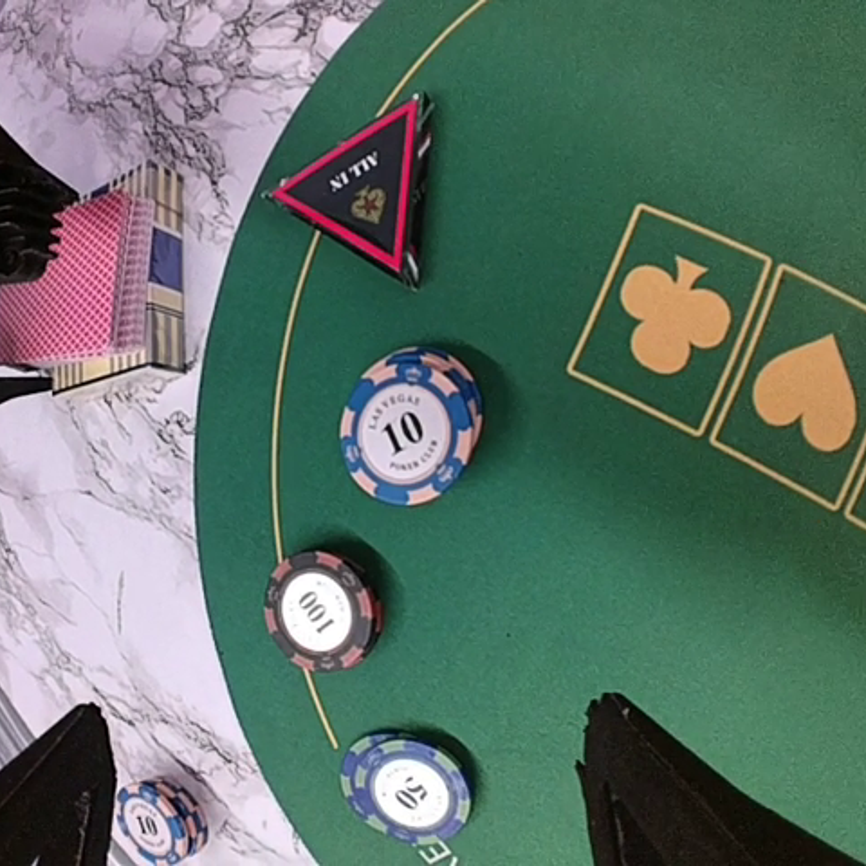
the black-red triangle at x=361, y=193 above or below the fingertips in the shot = above
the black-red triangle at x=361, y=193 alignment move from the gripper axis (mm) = right by 5; up by 72
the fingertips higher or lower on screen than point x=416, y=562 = lower
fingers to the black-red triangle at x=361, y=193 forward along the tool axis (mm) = 145
